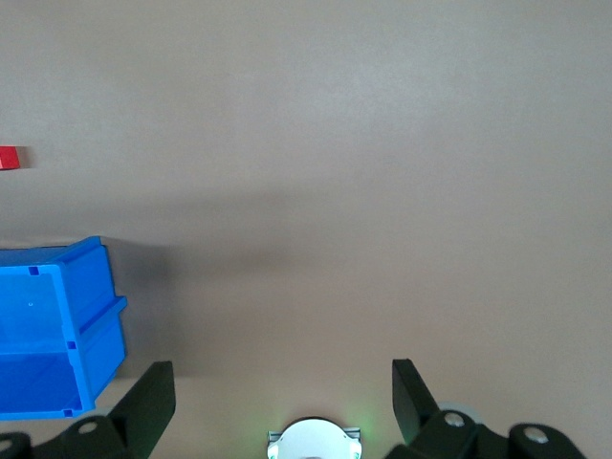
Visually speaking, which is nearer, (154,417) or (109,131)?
(154,417)

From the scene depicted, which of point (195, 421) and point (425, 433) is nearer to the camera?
point (425, 433)

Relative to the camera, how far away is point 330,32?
552 millimetres

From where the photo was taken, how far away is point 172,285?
2.210 ft

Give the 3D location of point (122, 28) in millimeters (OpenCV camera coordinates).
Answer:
(-283, -310, 559)

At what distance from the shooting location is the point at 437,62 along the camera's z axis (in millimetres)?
559

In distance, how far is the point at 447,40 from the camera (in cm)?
55.0

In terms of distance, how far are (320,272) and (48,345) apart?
1.764 ft

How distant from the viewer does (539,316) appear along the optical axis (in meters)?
0.67

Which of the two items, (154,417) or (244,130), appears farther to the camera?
(244,130)

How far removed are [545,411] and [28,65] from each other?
1.11m

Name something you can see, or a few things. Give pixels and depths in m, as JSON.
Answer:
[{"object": "red cube", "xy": [8, 158], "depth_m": 0.599}, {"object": "blue bin", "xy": [57, 288], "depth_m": 0.510}]

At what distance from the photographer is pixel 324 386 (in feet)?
2.37

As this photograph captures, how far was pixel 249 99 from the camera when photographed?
1.910ft

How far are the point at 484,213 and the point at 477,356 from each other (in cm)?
27.6

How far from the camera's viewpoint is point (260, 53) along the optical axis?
1.846 feet

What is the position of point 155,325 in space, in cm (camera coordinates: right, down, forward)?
(-29.0, 17.9, 69.7)

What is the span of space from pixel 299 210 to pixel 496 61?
0.38 meters
